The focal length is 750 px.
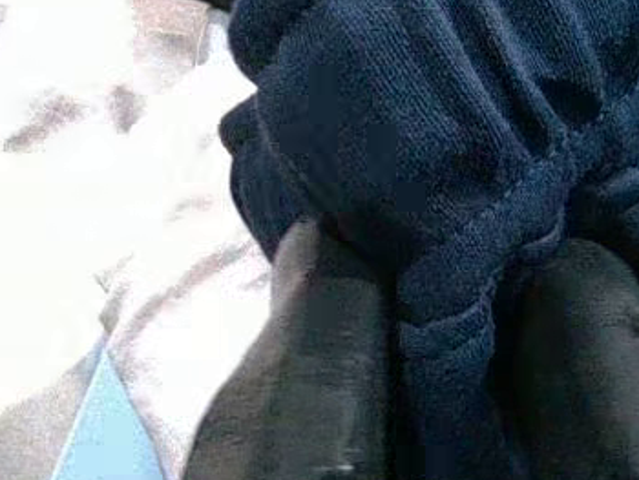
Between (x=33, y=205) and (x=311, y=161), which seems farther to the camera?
(x=33, y=205)

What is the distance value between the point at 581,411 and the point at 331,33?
0.043 m

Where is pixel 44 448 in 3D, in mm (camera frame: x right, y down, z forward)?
(-272, 207, 779)

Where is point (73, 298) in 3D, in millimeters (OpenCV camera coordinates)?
(-274, 65, 867)

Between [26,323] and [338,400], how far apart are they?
838 millimetres

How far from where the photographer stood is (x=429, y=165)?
7.1cm

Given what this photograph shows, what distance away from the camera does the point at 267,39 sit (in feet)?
0.263

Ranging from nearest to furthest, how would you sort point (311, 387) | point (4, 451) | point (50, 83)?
point (311, 387) → point (4, 451) → point (50, 83)

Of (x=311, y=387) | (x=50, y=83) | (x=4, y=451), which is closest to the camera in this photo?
(x=311, y=387)

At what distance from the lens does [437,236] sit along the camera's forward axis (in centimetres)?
7.3

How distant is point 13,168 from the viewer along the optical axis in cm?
92.5

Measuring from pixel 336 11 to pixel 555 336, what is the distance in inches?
1.51

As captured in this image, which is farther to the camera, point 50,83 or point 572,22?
point 50,83

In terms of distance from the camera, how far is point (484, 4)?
0.240 ft

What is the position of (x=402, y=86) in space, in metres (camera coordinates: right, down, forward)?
(0.008, -0.015, 0.071)

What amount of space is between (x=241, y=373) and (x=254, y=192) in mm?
42

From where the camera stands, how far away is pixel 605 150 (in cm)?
8.1

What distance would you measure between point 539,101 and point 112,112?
1005 millimetres

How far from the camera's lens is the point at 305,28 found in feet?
0.249

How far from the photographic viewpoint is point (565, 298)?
0.227ft

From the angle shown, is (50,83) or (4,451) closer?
(4,451)

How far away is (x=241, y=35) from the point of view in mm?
82
